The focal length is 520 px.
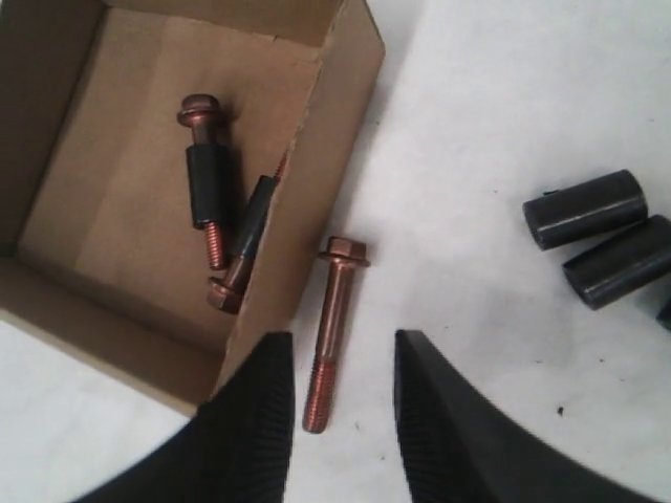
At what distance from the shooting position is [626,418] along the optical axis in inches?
6.75

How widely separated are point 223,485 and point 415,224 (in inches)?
5.82

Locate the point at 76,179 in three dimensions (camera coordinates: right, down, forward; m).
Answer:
(-0.123, -0.024, 0.247)

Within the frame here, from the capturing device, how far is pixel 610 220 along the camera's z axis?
0.168 metres

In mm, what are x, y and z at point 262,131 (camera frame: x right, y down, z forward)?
(-32, -42, 223)

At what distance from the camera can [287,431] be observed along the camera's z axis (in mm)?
107

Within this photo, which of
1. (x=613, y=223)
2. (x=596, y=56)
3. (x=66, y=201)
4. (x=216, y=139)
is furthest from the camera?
(x=66, y=201)

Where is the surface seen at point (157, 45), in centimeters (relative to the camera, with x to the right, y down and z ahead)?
(-8.4, -8.7, 24.5)

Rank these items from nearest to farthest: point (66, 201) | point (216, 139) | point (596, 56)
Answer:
point (596, 56) → point (216, 139) → point (66, 201)

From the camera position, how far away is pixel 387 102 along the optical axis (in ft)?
0.690

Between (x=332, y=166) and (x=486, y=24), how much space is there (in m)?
0.082

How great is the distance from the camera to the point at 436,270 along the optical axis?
196 millimetres

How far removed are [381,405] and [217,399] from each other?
119 millimetres

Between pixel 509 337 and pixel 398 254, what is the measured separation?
5.0 cm

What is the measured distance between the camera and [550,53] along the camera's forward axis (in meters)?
0.195

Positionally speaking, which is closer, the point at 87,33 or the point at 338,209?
the point at 338,209

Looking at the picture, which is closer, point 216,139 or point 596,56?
point 596,56

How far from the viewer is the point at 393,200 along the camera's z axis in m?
0.204

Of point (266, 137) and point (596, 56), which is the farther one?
point (266, 137)

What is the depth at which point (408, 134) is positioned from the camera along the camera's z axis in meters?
0.206

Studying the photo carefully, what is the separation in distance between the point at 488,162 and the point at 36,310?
180 millimetres

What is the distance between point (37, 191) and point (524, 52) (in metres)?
0.227

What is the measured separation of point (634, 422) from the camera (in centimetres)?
17.1
